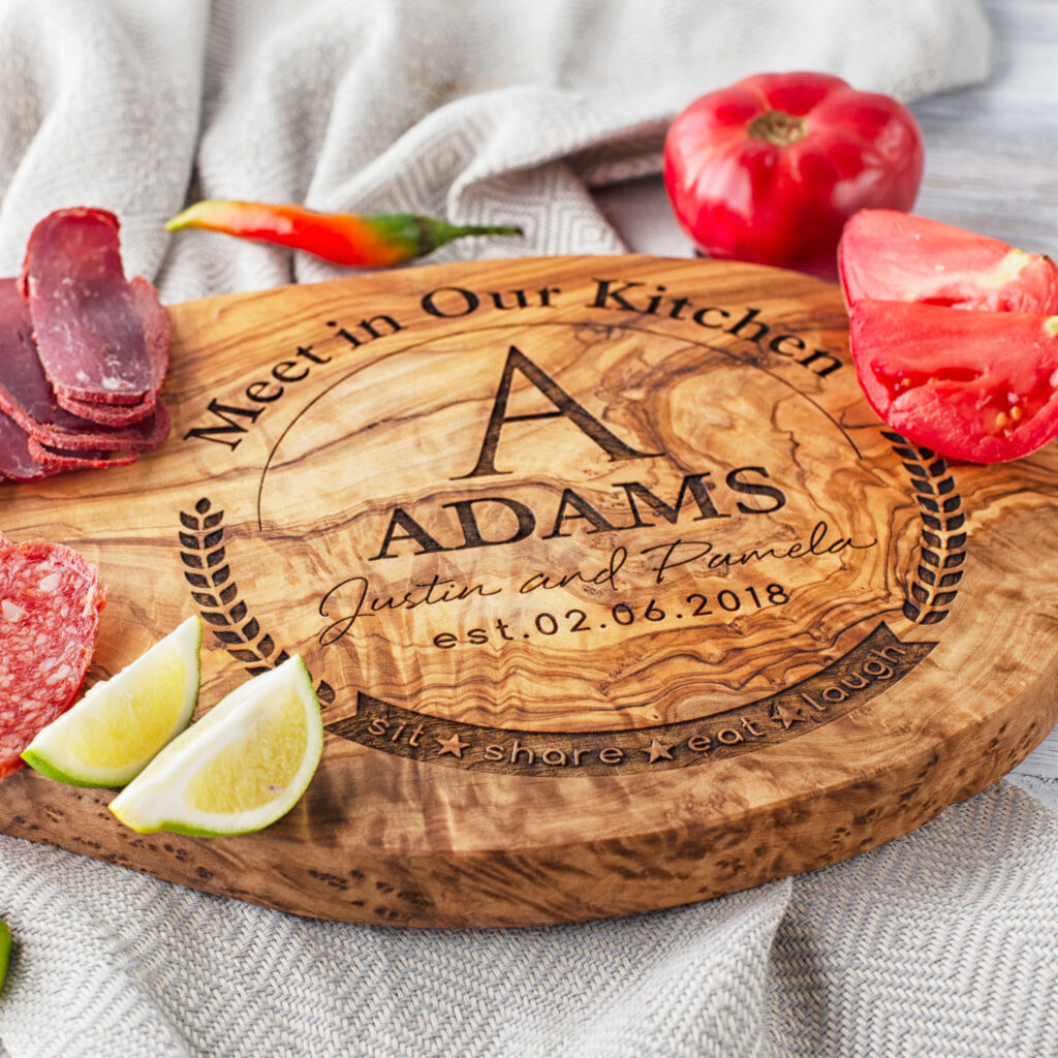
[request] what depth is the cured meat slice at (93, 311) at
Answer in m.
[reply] 0.494 m
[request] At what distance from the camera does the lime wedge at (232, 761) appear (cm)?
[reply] 38.2 cm
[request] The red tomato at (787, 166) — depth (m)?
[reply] 0.540 m
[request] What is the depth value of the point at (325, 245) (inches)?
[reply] 22.3 in
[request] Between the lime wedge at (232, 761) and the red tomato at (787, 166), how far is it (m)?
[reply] 0.267 m
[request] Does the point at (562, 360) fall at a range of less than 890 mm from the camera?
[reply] Yes
